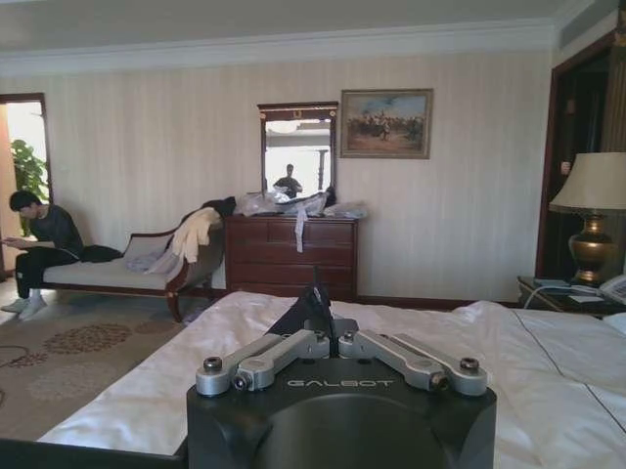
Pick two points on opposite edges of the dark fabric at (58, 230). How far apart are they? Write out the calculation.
Actual size ~ 30.9 cm
Opposite edges: (53, 242), (66, 211)
Size in pixels = sqrt((66 - 53)**2 + (242 - 211)**2) = 34 px
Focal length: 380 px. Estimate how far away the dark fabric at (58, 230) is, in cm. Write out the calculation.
Distance from the camera = focal length * actual size / size in pixels = 380 * 30.9 / 34 = 345.4 cm
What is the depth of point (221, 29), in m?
3.40
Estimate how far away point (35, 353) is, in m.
2.63
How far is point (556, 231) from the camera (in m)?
3.26
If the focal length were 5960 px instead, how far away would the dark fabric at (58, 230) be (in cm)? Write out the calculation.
Distance from the camera = focal length * actual size / size in pixels = 5960 * 30.9 / 34 = 5416.6 cm
